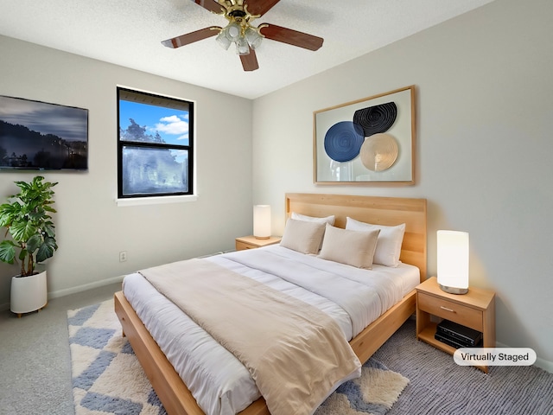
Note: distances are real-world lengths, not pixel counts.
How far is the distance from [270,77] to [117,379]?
11.2 feet

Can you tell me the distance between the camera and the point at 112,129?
3096 millimetres

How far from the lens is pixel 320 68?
10.3ft

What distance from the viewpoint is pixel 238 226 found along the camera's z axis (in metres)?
4.33

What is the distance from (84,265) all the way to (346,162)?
3192 mm

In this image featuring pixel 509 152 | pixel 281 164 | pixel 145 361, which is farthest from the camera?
pixel 281 164

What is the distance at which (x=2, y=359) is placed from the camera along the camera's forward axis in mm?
1879

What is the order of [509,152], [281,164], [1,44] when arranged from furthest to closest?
[281,164] > [1,44] > [509,152]

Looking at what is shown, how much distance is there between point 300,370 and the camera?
1.21 metres

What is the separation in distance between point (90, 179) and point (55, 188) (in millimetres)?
320

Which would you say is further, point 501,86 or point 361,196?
point 361,196

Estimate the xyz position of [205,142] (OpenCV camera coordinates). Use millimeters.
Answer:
(-1045, -956, 3863)

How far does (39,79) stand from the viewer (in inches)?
103

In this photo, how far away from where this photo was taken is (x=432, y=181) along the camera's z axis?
237 centimetres

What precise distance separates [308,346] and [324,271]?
96 cm

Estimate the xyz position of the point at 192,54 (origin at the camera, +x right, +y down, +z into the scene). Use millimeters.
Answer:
(-886, -1612, 2771)

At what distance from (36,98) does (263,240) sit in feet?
9.47

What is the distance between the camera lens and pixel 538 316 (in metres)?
1.86

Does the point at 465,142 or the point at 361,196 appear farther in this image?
the point at 361,196

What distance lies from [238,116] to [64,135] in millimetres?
2275

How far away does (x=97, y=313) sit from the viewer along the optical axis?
2533mm

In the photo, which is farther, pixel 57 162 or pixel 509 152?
pixel 57 162

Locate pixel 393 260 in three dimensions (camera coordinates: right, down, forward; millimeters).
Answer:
(1056, 479, 2377)
